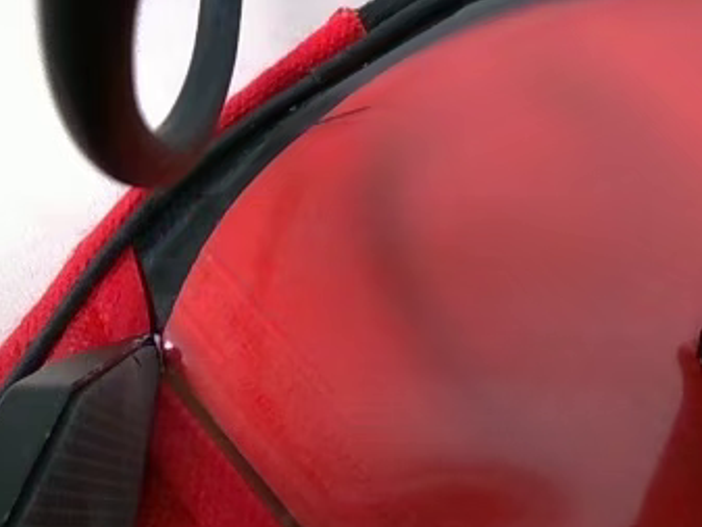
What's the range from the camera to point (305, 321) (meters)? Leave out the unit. 0.102
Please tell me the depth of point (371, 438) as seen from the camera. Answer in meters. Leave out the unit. 0.095
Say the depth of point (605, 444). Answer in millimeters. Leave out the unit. 96
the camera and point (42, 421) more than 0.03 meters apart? yes
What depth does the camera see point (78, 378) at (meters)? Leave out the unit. 0.078
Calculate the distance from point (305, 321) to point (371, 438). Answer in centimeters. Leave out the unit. 1.7
